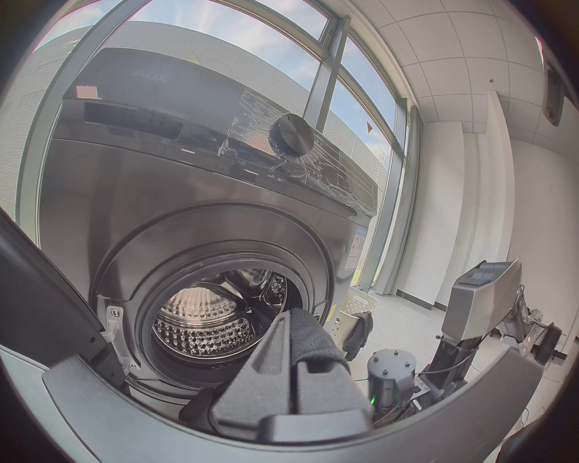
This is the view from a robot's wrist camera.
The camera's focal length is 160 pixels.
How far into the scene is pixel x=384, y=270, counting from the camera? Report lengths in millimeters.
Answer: 1897 mm
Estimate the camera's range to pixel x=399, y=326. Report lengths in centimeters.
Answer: 114.6 cm
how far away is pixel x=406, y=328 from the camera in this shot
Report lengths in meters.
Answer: 1.112 m
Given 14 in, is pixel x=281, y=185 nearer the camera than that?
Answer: yes
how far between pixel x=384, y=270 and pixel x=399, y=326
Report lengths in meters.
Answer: 0.877 m
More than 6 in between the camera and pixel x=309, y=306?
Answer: yes
